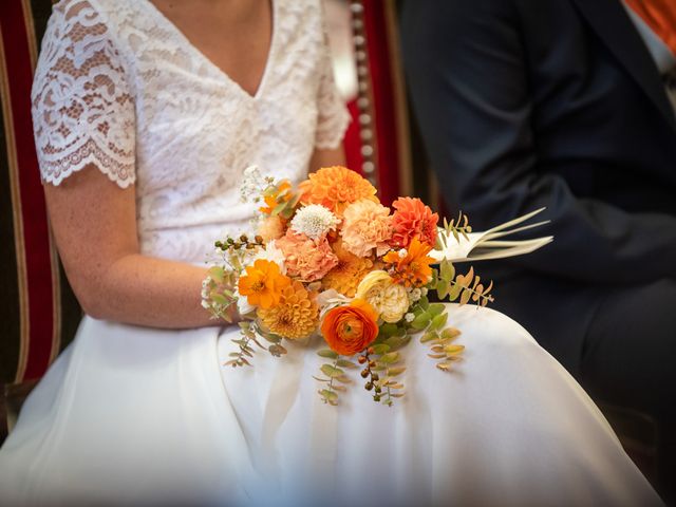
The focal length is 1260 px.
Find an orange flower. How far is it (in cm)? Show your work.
Location: (336, 189)
Edge pixels: (299, 188), (375, 189)
Size in the image = √((375 - 299)² + (189 - 188)²) = 76 px
Physical size ≈ 9.4 cm
Distance from the camera = focal length × physical size / size in the image = 1260 × 9.4 / 76 = 155.8 cm
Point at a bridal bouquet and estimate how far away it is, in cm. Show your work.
Location: (344, 278)
Edge pixels: (218, 262), (490, 297)
Size in the image = √((490 - 218)² + (297 - 262)²) = 274 px
Physical size ≈ 33.5 cm
Distance from the camera = focal length × physical size / size in the image = 1260 × 33.5 / 274 = 154.1 cm
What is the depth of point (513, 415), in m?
1.52
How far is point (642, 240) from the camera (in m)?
1.99
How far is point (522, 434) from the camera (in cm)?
152.6
